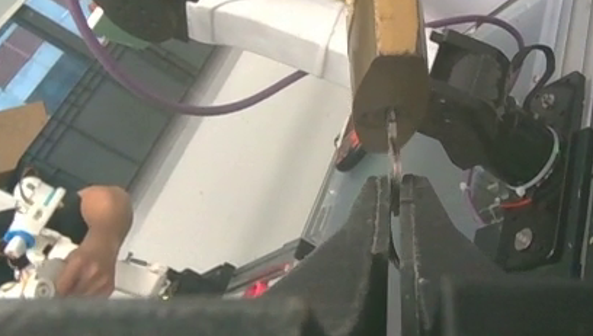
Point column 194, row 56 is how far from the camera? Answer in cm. 259.3 cm.
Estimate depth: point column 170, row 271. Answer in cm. 118.4 cm.
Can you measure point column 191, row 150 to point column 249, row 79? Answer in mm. 373 mm.
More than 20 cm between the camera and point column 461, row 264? Nope.
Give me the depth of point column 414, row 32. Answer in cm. 11.6 cm.
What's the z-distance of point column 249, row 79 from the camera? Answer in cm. 260.3 cm.
